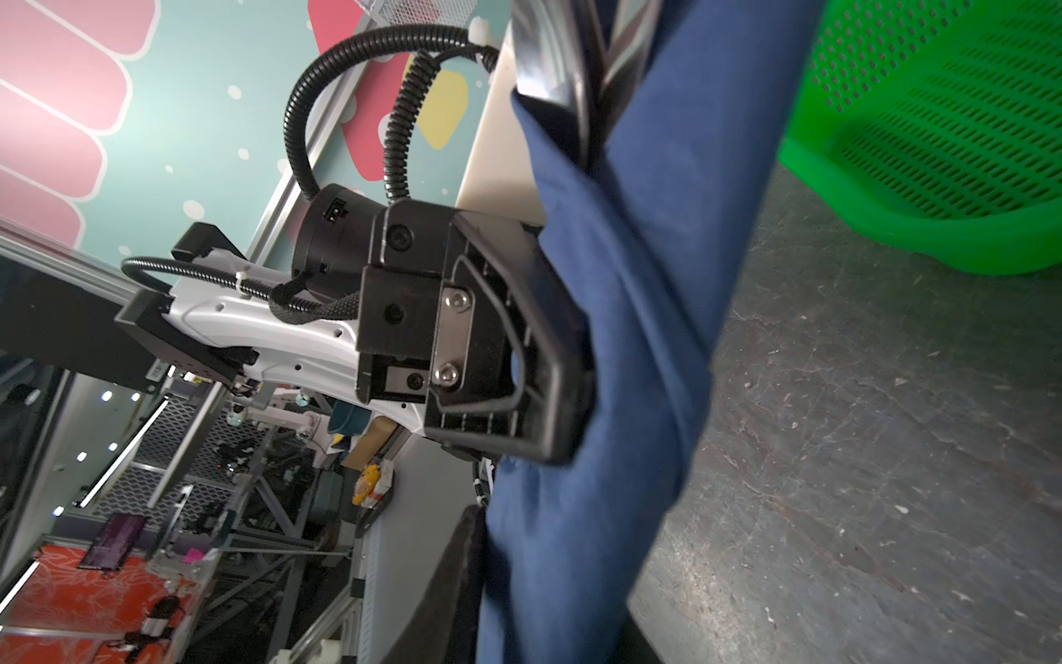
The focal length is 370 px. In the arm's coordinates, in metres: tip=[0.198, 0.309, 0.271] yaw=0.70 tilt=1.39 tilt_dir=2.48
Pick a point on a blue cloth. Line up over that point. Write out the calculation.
Blue cloth: at (584, 545)
Spot straight below the gripper: (855, 646)
Error right in the picture ≈ 0.038 m, ignoring height (the point only appears left of the landing spot because of the viewpoint)
Error up in the picture ≈ -0.017 m, ignoring height (the point only appears above the landing spot because of the viewpoint)
Picture right, in the arm's axes = (cos(yaw), sin(yaw)) = (cos(0.70), sin(0.70)) = (0.765, 0.644)
Picture up, in the arm's axes = (-sin(yaw), cos(yaw)) = (-0.644, 0.765)
Move = error right × picture right + error up × picture up = 0.038 × (0.765, 0.644) + (-0.017) × (-0.644, 0.765) = (0.040, 0.011) m
New position = tip + move = (0.198, 0.309) + (0.040, 0.011) = (0.238, 0.320) m
Length of the move = √(0.040² + 0.011²) = 0.041 m
Lined up before moving (within 0.02 m)? 0.041 ≥ 0.02, so no
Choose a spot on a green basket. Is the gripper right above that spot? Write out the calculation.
Green basket: at (923, 139)
Spot straight below the gripper: (855, 646)
Error right in the picture ≈ 0.214 m
Error up in the picture ≈ 0.266 m
Picture right, in the arm's axes = (cos(yaw), sin(yaw)) = (cos(0.70), sin(0.70)) = (0.765, 0.644)
Picture up, in the arm's axes = (-sin(yaw), cos(yaw)) = (-0.644, 0.765)
Move = error right × picture right + error up × picture up = 0.214 × (0.765, 0.644) + 0.266 × (-0.644, 0.765) = (-0.008, 0.341) m
New position = tip + move = (0.198, 0.309) + (-0.008, 0.341) = (0.190, 0.650) m
Length of the move = √((-0.008)² + 0.341²) = 0.341 m
Lined up (within 0.02 m)? 0.341 ≥ 0.02, so no
